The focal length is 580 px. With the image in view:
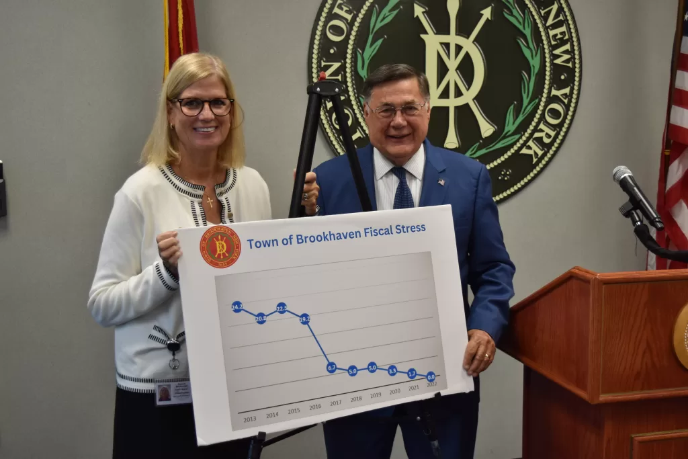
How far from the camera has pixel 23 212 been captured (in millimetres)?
2240

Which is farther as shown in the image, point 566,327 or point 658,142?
point 658,142

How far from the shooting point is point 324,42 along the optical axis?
2.44m

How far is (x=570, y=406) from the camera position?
1.48 meters

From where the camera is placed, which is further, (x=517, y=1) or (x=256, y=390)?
(x=517, y=1)

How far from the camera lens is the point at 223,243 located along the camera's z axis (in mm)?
1303

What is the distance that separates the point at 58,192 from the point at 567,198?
89.1 inches

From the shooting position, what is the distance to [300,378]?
1.33m

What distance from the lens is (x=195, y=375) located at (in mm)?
1253

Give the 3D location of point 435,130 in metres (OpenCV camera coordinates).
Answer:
(0.41, -0.44, 2.60)

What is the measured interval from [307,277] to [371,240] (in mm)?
186

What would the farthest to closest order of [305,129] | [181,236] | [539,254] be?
1. [539,254]
2. [305,129]
3. [181,236]

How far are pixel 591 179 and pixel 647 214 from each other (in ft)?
4.92

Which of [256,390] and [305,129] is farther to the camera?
[305,129]

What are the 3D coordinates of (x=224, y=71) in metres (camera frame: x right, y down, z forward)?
(-0.33, -0.43, 1.59)

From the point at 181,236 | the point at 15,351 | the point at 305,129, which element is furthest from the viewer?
the point at 15,351

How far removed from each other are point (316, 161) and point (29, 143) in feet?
3.68

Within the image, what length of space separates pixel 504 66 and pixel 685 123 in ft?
2.65

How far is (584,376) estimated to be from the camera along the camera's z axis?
1329 mm

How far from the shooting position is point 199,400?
1.25 metres

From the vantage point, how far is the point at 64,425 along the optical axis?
92.6 inches

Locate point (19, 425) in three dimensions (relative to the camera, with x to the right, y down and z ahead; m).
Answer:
(-1.29, 0.78, 2.31)

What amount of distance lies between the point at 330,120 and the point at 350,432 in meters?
1.33
